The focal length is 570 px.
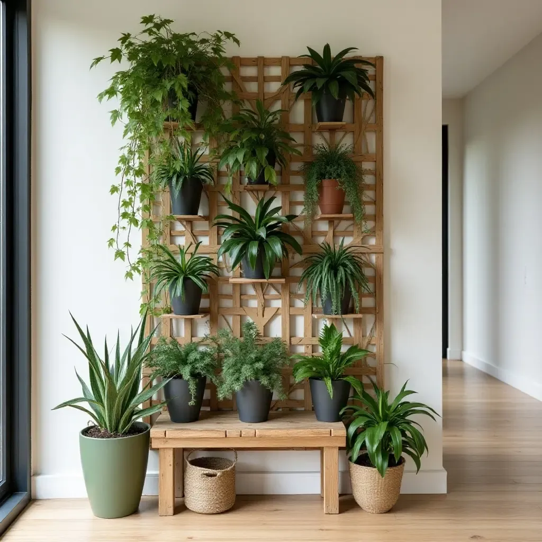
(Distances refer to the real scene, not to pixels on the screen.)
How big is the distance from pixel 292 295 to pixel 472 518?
1.39 metres

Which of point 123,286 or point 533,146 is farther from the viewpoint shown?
point 533,146

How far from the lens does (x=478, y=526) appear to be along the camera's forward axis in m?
2.64

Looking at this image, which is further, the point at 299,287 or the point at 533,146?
the point at 533,146

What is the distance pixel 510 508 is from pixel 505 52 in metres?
4.30

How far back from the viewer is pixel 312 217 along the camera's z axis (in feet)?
10.1

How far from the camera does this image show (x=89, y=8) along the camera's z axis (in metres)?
3.05

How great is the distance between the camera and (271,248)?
2852 mm

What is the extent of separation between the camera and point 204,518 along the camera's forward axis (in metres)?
2.73

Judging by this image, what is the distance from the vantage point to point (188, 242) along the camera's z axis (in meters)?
3.09

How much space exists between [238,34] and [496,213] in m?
3.95

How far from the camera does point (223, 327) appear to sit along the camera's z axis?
311cm

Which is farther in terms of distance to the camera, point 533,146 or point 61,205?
point 533,146

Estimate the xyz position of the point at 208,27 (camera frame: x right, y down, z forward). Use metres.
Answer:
(-0.34, -1.30, 3.06)

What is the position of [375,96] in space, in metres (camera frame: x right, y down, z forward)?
(0.56, -0.93, 3.06)

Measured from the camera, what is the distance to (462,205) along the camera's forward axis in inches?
279

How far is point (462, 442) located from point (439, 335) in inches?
49.1

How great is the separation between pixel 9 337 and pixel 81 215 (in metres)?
0.73

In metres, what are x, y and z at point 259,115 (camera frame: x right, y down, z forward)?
(-0.06, -0.81, 2.99)

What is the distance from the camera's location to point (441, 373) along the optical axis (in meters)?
3.05

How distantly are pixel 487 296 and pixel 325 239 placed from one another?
12.5 feet
